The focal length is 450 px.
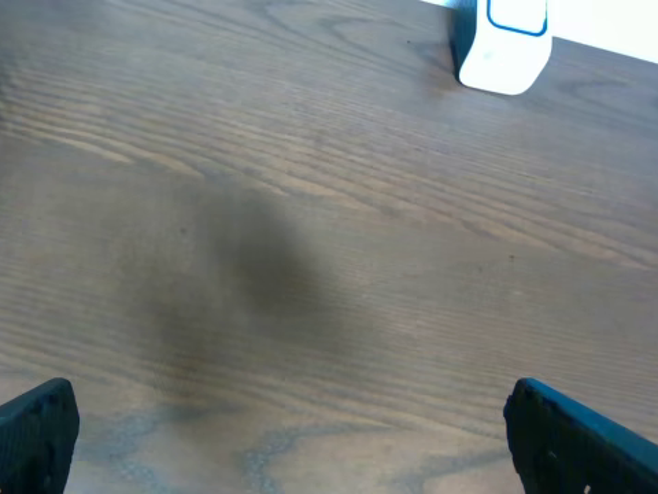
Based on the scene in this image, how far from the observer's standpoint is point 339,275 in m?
0.370

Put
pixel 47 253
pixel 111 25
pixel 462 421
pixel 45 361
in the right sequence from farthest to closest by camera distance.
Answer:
pixel 111 25 > pixel 462 421 > pixel 47 253 > pixel 45 361

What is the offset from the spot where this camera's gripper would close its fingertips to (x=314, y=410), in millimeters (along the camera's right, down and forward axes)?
(-1, 82, 221)

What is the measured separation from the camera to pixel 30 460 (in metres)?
0.079

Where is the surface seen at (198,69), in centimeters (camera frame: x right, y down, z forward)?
(-13.1, -17.7, 43.3)

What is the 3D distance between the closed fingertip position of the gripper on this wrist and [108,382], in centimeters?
24.3

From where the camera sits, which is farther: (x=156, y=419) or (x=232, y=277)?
(x=232, y=277)

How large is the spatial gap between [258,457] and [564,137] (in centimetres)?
47.2

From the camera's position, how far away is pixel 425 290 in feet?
1.267

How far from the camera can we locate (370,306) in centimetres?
36.5

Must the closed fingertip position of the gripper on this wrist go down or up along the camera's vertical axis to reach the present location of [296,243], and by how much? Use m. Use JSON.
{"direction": "up", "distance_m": 0.037}

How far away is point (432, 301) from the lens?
15.11 inches

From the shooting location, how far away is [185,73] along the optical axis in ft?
1.398

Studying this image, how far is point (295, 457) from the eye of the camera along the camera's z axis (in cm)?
29.8

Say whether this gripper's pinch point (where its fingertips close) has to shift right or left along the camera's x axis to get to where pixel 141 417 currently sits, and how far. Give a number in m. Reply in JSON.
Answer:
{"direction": "left", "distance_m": 0.114}

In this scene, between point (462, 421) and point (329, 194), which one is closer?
point (462, 421)

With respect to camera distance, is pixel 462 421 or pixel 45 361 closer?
pixel 45 361

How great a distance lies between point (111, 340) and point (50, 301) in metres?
0.053

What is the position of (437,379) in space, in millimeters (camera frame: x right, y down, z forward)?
(83, 102, 353)

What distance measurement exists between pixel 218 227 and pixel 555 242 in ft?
1.062

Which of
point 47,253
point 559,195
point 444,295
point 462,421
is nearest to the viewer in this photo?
point 47,253

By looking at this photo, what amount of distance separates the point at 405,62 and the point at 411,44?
3.6 centimetres

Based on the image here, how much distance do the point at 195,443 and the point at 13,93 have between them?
334 mm

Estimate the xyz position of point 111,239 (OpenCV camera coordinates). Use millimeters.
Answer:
(-168, -6, 330)

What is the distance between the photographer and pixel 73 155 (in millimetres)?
353

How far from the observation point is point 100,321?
30.1 centimetres

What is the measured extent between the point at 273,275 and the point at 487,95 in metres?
0.347
